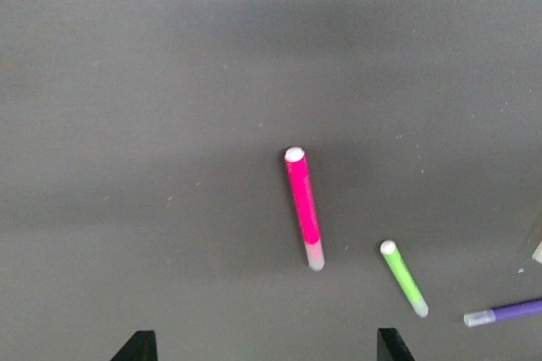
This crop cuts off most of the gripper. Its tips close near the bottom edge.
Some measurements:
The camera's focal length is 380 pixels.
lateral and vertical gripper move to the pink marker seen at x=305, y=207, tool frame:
right: 21 mm, up: 50 mm
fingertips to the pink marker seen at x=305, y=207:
181 mm
